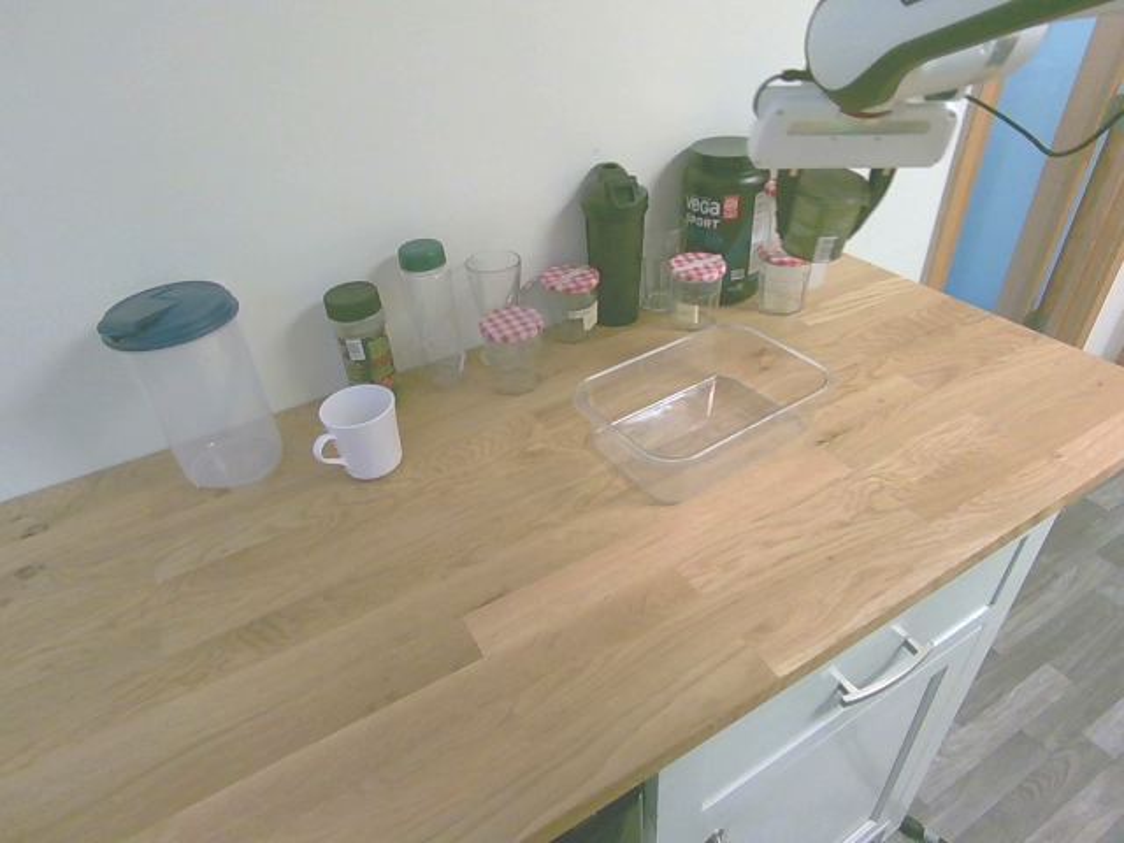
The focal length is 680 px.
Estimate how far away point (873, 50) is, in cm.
48.0
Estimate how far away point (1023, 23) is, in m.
0.396
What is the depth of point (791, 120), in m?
0.673
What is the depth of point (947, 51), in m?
0.443
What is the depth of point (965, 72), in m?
0.516
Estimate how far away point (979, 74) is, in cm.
52.4
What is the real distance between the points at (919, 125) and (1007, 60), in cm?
16.1
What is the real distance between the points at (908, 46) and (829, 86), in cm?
7.1
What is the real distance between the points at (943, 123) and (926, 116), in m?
0.019
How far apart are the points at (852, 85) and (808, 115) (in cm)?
17.0
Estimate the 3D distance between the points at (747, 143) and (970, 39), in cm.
29.7
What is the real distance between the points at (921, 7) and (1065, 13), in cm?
8.6
